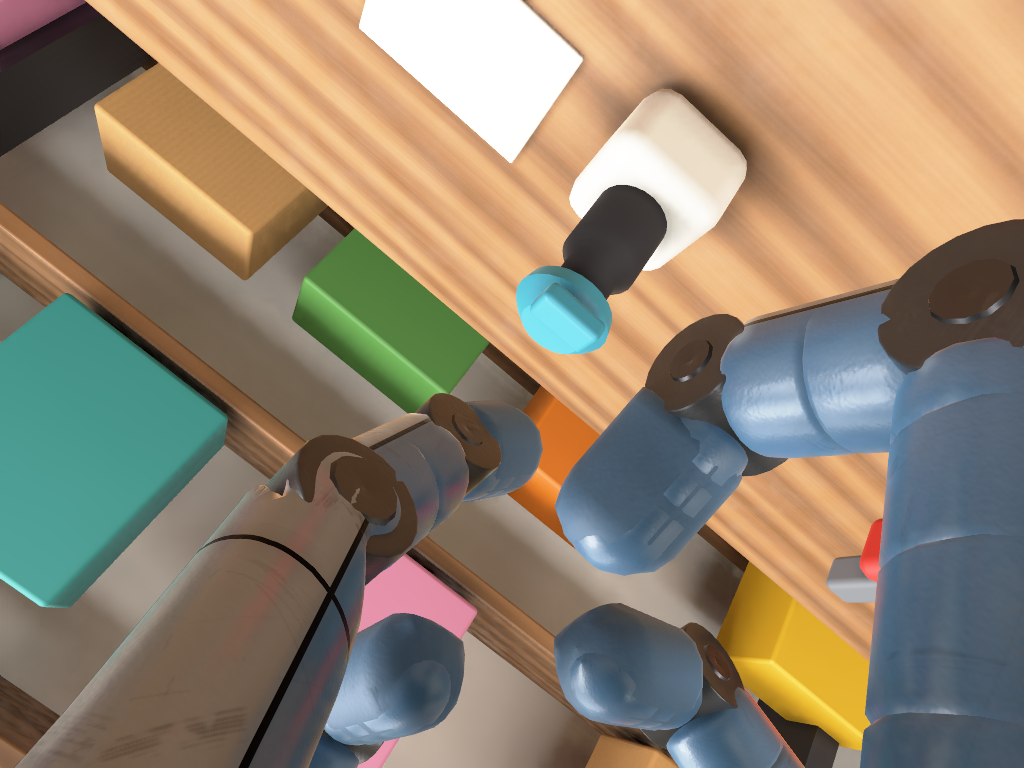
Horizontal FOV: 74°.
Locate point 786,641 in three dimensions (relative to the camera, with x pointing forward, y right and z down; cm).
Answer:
(125.3, 50.2, 47.1)

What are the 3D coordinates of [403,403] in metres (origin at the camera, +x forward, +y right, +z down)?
(1.250, -0.198, 0.036)

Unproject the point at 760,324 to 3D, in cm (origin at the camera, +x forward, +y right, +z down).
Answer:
(8.4, 3.1, -0.7)

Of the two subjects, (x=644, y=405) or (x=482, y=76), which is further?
(x=482, y=76)

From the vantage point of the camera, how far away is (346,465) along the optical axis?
0.081 m

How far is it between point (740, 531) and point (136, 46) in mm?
1385

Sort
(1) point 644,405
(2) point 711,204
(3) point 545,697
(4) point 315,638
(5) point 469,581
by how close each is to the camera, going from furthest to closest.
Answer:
(3) point 545,697 > (5) point 469,581 > (2) point 711,204 > (1) point 644,405 > (4) point 315,638

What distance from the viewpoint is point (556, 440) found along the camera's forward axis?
1185mm

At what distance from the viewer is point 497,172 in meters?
0.620

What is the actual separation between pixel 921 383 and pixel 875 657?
0.079 ft

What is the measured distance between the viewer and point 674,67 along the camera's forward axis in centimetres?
45.7

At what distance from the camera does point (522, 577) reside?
1499mm

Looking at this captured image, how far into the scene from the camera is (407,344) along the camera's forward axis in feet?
3.698

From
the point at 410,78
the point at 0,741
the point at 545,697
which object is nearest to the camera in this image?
the point at 410,78

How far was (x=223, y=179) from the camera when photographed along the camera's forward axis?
108.5cm

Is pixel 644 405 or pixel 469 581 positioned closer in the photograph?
pixel 644 405

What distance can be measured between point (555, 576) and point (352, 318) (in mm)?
771

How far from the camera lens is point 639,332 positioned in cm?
68.0

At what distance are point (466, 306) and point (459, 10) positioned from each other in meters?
0.358

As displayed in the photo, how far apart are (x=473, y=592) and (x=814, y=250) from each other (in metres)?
0.781

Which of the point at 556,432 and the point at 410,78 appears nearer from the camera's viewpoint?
the point at 410,78

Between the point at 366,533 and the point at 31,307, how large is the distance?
4.899ft

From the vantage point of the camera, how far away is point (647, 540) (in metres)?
0.088
